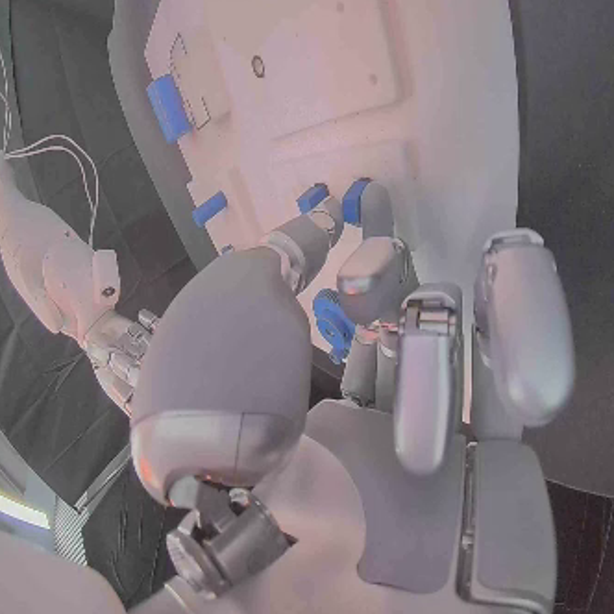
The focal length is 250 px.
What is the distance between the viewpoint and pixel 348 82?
3.95 inches

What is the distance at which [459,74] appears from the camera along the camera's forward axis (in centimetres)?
7.0

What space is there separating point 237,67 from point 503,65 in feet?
0.556

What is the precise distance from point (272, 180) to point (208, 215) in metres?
0.103

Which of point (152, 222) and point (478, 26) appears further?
point (152, 222)

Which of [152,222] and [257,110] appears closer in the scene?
[257,110]

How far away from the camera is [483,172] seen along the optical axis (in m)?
0.086

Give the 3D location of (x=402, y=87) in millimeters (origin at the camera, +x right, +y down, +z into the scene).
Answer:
(41, -78, 88)

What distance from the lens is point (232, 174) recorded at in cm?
23.5

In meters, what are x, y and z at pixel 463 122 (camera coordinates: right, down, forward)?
(0.066, -0.061, 0.081)

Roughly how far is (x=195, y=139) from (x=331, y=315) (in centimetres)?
23.8

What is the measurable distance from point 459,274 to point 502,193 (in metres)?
0.047

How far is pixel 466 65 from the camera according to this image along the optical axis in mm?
66

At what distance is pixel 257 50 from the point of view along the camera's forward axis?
0.125 m

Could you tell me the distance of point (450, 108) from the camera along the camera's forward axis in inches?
3.18

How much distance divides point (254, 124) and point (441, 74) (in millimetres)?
142

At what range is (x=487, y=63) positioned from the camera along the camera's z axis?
0.197ft

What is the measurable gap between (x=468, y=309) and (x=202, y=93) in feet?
0.776

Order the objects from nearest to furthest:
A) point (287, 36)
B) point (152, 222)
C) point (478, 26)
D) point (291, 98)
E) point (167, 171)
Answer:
point (478, 26), point (287, 36), point (291, 98), point (167, 171), point (152, 222)

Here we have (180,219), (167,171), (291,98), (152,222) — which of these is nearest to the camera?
(291,98)

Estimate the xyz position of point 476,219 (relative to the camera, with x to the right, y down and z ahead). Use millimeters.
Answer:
(82, -32, 101)

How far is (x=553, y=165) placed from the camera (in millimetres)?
66
